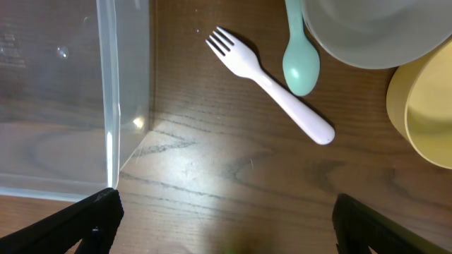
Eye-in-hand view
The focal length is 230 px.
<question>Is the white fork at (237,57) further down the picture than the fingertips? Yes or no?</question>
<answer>no</answer>
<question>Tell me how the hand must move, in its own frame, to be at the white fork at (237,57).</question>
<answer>0.012 m to the right, 0.041 m up, 0.144 m forward</answer>
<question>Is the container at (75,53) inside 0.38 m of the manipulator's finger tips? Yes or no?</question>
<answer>yes</answer>
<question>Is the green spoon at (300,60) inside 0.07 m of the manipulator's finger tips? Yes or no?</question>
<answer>no</answer>
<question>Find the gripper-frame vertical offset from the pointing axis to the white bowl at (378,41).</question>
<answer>0.056 m up</answer>
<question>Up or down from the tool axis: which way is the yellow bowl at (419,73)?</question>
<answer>up</answer>
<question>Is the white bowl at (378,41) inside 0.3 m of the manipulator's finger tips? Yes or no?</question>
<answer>yes</answer>
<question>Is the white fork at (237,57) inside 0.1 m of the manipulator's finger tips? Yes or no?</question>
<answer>no</answer>
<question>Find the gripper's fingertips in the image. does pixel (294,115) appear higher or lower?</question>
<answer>higher</answer>
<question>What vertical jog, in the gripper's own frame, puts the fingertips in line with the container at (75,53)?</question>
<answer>0.044 m up</answer>
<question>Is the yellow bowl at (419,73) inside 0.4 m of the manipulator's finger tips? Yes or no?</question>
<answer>yes</answer>
